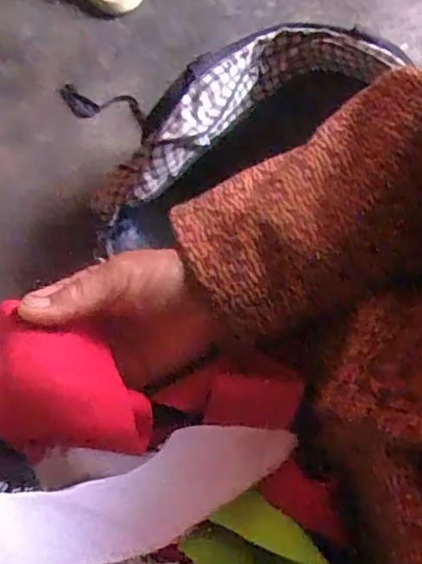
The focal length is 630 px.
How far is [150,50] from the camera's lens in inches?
39.20

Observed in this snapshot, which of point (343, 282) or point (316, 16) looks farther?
point (316, 16)

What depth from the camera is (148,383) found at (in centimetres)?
38.3

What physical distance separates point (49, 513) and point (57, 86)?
0.86m

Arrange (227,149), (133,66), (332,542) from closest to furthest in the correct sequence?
(332,542)
(227,149)
(133,66)

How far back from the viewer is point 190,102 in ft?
2.37

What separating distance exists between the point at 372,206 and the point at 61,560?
0.726 feet

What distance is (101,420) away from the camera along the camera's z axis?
34.4cm

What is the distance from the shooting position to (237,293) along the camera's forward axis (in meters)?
0.34

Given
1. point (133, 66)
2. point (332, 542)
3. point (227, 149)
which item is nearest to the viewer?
point (332, 542)

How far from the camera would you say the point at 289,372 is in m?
0.37

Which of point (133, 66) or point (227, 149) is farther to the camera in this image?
point (133, 66)

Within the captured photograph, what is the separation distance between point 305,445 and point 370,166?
0.519ft

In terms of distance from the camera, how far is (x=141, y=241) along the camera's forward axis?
2.730 feet

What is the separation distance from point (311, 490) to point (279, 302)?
0.10 meters

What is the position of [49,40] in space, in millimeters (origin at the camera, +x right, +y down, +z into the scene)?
(-260, -393, 1017)

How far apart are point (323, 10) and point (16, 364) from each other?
2.940ft

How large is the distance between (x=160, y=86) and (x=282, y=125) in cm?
23.6

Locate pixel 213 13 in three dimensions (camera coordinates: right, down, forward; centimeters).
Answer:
(0.6, -45.1, 102.9)

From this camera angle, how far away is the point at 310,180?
0.35 meters

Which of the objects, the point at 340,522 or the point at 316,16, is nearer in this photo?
the point at 340,522

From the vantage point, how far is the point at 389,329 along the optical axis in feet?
1.03

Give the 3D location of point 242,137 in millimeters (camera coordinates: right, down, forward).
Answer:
(44, -198, 842)
